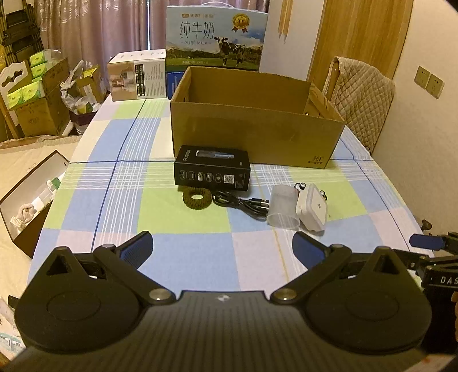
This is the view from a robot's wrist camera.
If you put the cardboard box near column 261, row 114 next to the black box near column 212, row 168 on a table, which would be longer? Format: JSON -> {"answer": "cardboard box"}
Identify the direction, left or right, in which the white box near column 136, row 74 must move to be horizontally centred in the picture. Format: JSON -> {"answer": "right"}
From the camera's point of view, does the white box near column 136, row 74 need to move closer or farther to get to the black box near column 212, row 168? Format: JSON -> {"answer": "closer"}
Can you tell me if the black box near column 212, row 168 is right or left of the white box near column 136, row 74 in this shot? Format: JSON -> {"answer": "right"}
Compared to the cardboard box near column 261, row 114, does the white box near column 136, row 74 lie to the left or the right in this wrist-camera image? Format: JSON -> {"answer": "left"}
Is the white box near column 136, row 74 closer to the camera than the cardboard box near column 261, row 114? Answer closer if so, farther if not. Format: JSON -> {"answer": "farther"}
